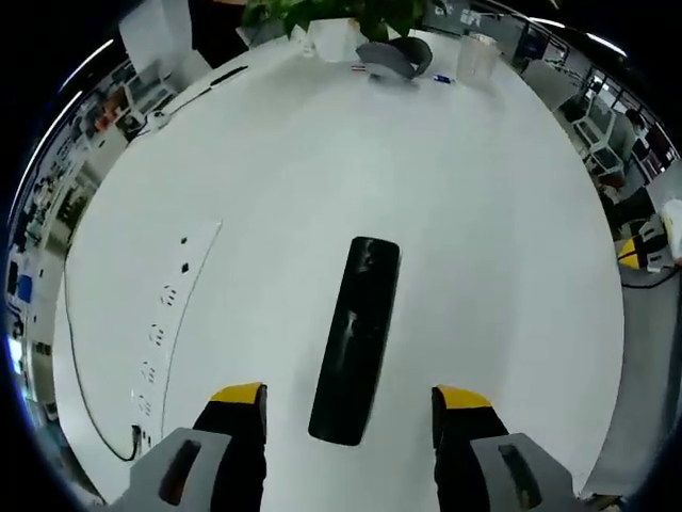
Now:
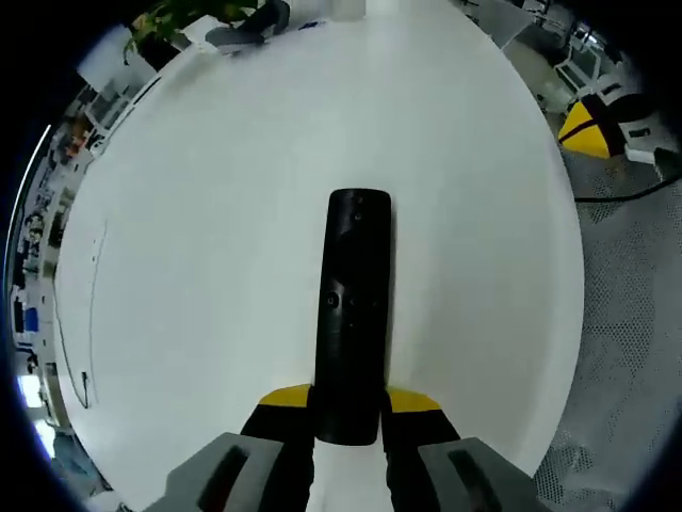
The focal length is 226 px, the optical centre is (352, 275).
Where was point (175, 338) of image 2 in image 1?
hidden
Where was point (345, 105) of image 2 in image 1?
[539, 205]
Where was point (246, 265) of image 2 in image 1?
[521, 328]
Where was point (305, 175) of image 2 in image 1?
[539, 264]
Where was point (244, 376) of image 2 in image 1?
[514, 411]
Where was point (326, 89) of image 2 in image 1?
[520, 181]
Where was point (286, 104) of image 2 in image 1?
[501, 184]
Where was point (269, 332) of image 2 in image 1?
[533, 374]
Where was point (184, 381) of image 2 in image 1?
hidden
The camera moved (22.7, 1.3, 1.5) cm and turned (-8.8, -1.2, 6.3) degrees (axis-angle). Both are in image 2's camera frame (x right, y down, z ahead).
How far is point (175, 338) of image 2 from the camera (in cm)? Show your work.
Same point in image 1: hidden, so can't triangulate
Depth ≈ 13.5 cm
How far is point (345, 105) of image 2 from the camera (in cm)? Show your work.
Same point in image 1: (539, 205)
Lens distortion: too large to triangulate
Depth ≈ 15.9 cm
